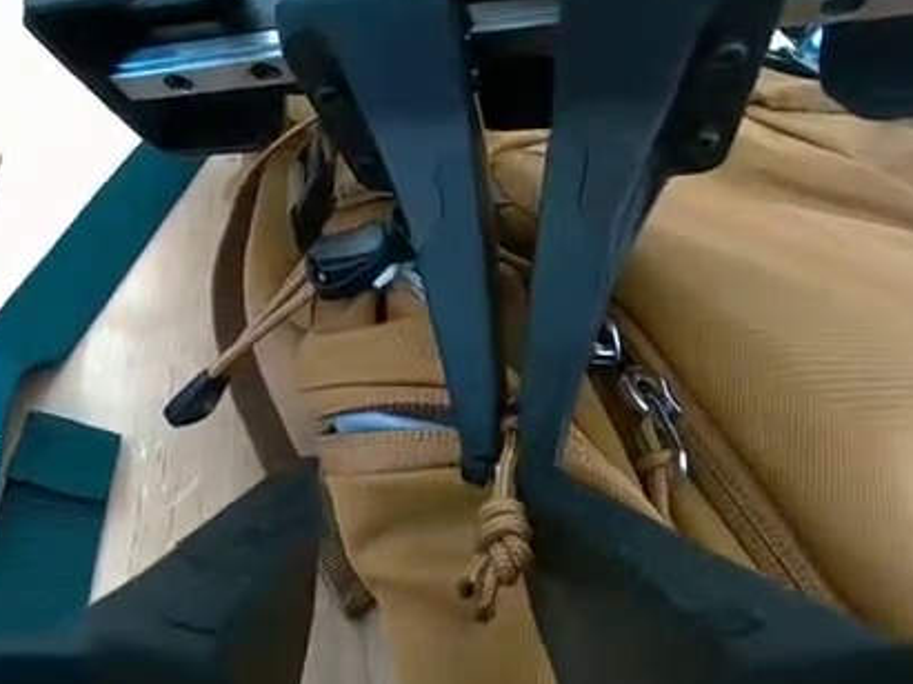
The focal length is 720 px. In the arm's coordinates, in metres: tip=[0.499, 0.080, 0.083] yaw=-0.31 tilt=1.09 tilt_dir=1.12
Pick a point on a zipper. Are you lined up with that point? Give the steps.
Zipper: pixel (680, 445)
Going straight down, the gripper lands at: (366, 577)
Gap right in the picture ~ 0.077 m
Gap up in the picture ~ 0.041 m
Picture right, in the arm's axes = (cos(yaw), sin(yaw)) = (cos(-0.31), sin(-0.31)) = (0.952, -0.305)
Picture up, in the arm's axes = (-sin(yaw), cos(yaw)) = (0.305, 0.952)
Move = gap right * picture right + gap up * picture up = 0.077 * (0.952, -0.305) + 0.041 * (0.305, 0.952) = (0.086, 0.016) m
Target = tip + move = (0.499, 0.080) + (0.086, 0.016) = (0.585, 0.096) m
Distance to move = sqrt(0.086**2 + 0.016**2) = 0.087 m
Lined up (within 0.02 m)? 0.087 >= 0.02, so no
